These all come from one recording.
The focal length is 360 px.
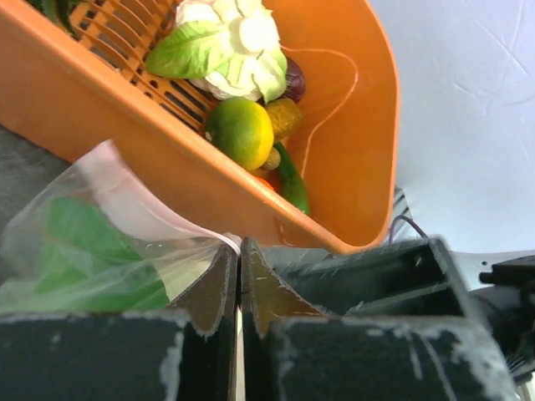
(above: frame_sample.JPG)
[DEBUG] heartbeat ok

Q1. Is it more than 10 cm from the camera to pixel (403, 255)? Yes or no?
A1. yes

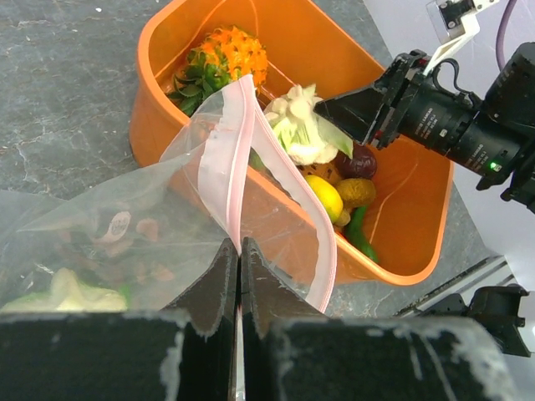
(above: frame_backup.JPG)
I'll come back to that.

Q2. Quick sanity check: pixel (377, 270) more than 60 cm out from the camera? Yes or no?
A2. no

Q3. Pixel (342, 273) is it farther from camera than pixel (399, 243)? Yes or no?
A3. no

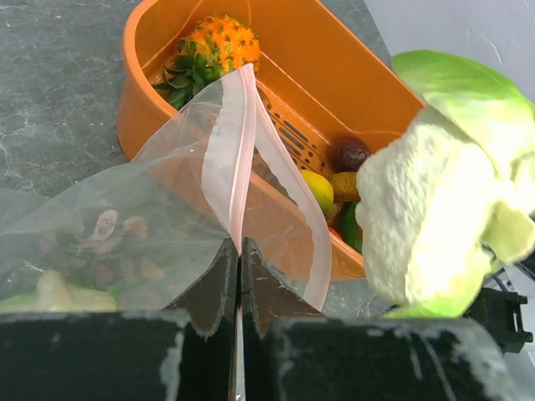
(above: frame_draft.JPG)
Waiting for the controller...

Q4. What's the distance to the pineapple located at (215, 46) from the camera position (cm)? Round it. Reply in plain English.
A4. Measured from the camera, the pineapple located at (215, 46) is 40 cm away.

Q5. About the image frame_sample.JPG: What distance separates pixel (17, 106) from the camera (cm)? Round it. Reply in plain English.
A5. The depth of pixel (17, 106) is 21 cm.

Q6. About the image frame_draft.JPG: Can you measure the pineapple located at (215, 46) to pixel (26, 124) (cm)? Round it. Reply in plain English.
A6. The distance of the pineapple located at (215, 46) from pixel (26, 124) is about 22 cm.

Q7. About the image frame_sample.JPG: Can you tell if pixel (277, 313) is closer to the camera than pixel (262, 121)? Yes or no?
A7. yes

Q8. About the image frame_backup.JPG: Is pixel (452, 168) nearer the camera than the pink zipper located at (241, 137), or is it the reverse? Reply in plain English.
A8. Comparing pixel (452, 168) with the pink zipper located at (241, 137), the nearer to the camera is the pink zipper located at (241, 137).

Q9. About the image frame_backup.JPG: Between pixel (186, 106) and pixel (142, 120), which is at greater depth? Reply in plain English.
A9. Of pixel (186, 106) and pixel (142, 120), the camera is farther from pixel (186, 106).

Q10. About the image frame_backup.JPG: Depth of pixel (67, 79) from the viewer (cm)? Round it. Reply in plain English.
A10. Pixel (67, 79) appears at a camera distance of 43 cm.

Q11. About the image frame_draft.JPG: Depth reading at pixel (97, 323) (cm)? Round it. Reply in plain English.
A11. The depth of pixel (97, 323) is 3 cm.

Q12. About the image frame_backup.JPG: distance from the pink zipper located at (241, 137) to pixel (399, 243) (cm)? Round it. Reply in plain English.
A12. In the real scene, the pink zipper located at (241, 137) and pixel (399, 243) are separated by 36 cm, point to point.

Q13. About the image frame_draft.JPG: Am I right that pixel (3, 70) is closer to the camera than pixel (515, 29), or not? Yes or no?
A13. yes

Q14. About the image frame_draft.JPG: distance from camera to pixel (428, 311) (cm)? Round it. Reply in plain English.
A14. Pixel (428, 311) has a depth from the camera of 15 cm.

